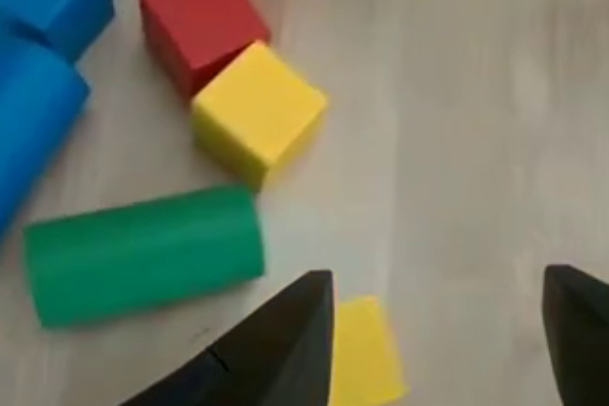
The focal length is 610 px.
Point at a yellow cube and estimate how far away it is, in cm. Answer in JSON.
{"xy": [258, 110], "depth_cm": 18.1}
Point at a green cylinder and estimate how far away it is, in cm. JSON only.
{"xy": [142, 253], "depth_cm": 16.4}
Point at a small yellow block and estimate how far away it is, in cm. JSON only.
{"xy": [367, 355], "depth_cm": 17.0}
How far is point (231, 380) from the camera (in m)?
0.07
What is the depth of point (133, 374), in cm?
17.9
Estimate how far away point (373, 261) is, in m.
0.21
